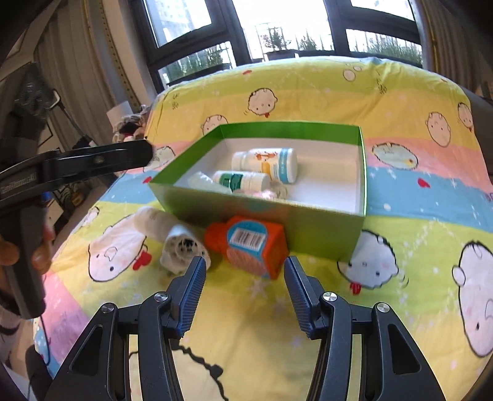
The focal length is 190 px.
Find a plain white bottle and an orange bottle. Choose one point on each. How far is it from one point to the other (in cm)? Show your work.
Plain white bottle: pixel (278, 163), depth: about 26.0 cm
Orange bottle: pixel (254, 245), depth: about 15.8 cm
Gap in the image plane: about 10.4 cm
Depth gap = 26.0 - 15.8 = 10.2 cm
Distance = sqrt(gap in the image plane^2 + depth gap^2) = sqrt(10.4^2 + 10.2^2) = 14.6 cm
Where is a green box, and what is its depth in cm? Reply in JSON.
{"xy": [322, 221], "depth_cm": 14.8}
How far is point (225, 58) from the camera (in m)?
0.908
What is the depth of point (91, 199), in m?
1.573
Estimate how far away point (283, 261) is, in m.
0.187
